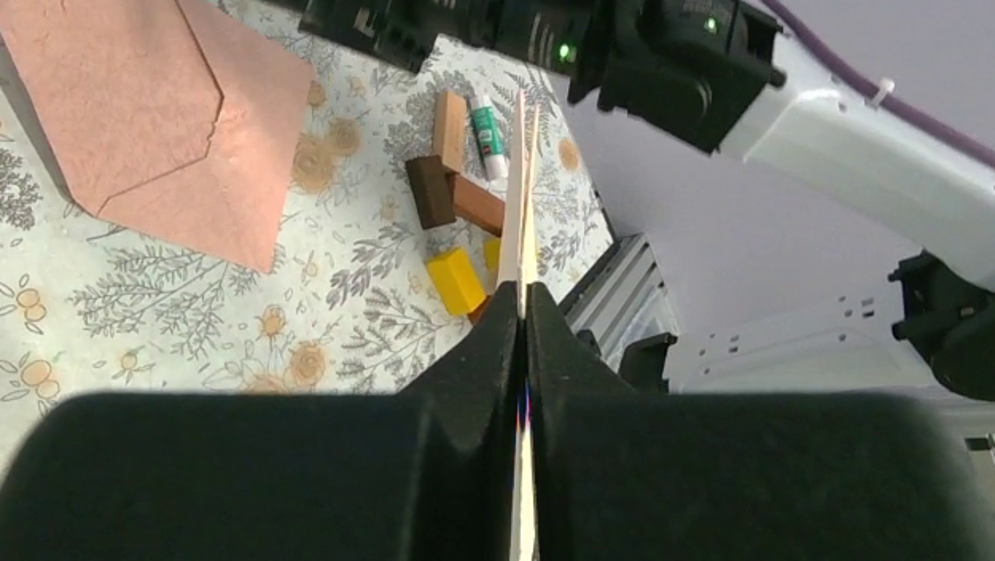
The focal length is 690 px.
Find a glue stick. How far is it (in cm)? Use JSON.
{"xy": [483, 117], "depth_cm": 66.0}
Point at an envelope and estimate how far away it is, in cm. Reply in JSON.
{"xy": [167, 93], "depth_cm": 41.8}
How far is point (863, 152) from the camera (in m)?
0.349
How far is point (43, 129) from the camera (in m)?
0.358
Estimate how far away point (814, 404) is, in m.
0.035
